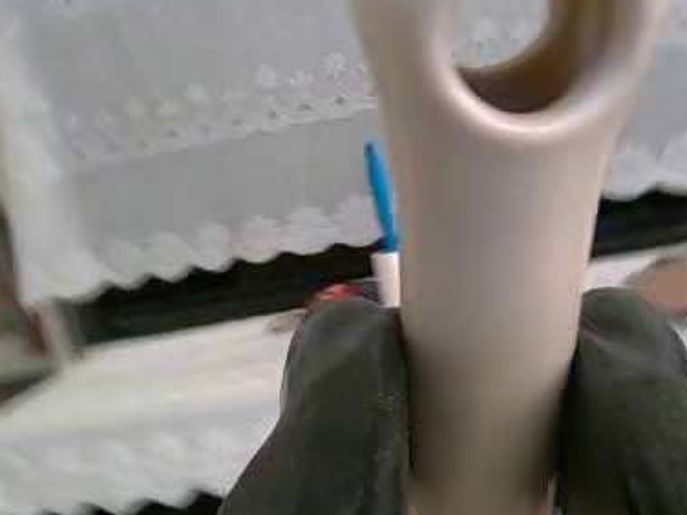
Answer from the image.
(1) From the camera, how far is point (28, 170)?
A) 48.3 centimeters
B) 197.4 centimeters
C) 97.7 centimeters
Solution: C
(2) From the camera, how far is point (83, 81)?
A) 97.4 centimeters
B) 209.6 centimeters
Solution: A
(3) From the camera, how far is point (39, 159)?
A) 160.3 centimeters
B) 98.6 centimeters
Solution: B
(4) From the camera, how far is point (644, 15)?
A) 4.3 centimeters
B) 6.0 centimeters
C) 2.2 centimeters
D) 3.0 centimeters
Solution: B
